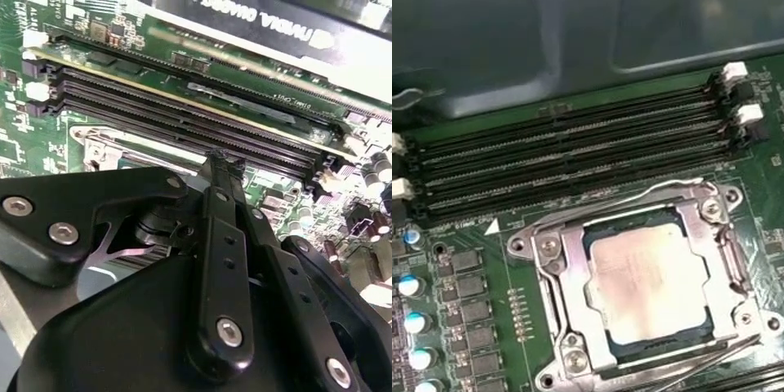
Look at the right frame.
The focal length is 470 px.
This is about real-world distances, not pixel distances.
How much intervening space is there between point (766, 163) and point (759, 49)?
54 mm

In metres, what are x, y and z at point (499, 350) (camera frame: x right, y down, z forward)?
(-0.035, 0.061, 0.180)

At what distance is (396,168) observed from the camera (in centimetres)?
18.5

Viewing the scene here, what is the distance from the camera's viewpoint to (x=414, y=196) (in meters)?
0.189

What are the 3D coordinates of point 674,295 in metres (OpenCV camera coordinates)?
(0.034, 0.039, 0.183)

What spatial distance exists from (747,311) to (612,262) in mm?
57

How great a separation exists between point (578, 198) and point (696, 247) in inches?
2.10

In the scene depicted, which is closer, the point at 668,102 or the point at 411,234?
the point at 411,234

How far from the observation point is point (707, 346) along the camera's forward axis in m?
0.181

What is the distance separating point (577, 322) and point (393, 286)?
76 mm

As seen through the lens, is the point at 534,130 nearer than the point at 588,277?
No

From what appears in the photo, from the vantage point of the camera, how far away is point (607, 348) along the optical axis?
6.97 inches

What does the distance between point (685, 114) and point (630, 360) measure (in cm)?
10.9

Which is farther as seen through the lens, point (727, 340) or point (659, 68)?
point (659, 68)

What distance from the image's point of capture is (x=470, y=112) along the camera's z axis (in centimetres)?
21.3

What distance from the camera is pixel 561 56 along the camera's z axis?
0.633 ft

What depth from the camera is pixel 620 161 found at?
8.16 inches

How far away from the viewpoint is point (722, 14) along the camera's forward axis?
7.61 inches

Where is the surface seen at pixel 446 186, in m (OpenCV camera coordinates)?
(-0.059, -0.004, 0.197)

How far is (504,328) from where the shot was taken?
18.4 cm

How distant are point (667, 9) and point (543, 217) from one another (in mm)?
94
